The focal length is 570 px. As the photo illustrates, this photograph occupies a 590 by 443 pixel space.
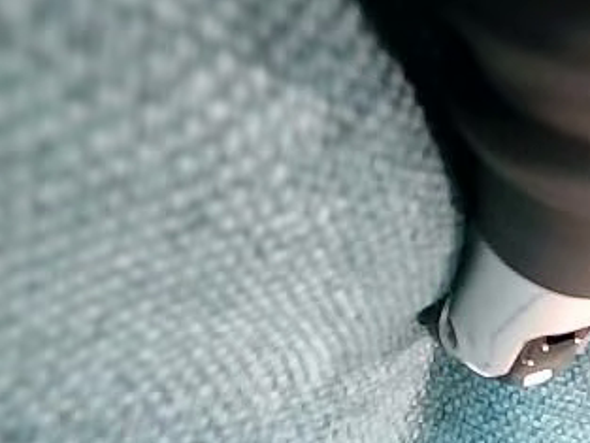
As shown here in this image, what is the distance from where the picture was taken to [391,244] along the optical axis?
0.074m

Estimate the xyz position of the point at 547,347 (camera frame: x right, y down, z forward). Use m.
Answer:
(0.036, 0.018, 0.077)

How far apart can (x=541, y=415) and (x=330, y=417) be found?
4.0 cm

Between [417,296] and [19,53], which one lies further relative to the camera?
[417,296]

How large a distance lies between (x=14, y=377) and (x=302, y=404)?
0.111 feet

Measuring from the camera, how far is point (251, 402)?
76mm

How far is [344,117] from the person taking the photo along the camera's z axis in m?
0.065

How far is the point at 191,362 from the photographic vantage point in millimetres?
70

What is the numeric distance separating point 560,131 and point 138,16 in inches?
1.66

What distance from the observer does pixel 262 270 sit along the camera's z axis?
68 millimetres

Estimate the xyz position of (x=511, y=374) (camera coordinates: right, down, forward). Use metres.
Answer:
(0.033, 0.023, 0.083)

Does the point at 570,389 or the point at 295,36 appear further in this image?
the point at 570,389

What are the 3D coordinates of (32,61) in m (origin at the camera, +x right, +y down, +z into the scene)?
(-0.021, -0.013, 0.056)

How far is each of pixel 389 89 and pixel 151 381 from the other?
1.70 inches

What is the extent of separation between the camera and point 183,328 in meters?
0.068

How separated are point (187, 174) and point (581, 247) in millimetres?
46

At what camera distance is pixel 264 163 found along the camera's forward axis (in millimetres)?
64

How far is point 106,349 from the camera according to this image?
0.218ft

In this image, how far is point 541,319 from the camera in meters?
0.073

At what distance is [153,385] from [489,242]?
4.5cm

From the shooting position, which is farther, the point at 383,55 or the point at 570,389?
the point at 570,389
